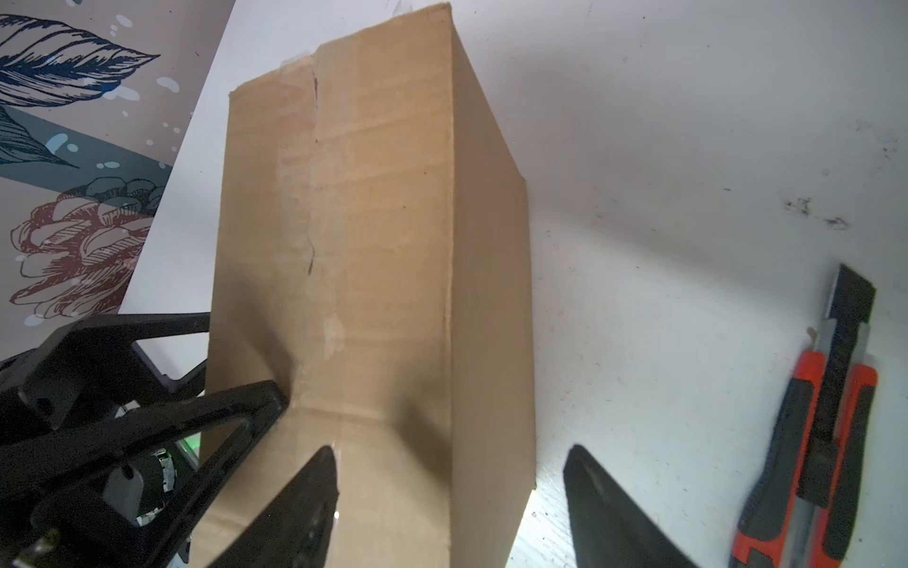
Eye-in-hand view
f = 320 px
How far should you strafe to line up with the red-and-black utility knife? Use inches.

right by 7.9 inches

what correction lines the end effector up with the box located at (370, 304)? horizontal and vertical
Use inches.

left by 1.2 inches, then up by 0.9 inches

Project the fingertip-to-box vector onto the approach axis: how long is it? Use inches.

1.9 inches

How much up-down offset separates the red-and-black utility knife from the TCP's approach line in the tool frame? Use inches.

down by 3.5 inches

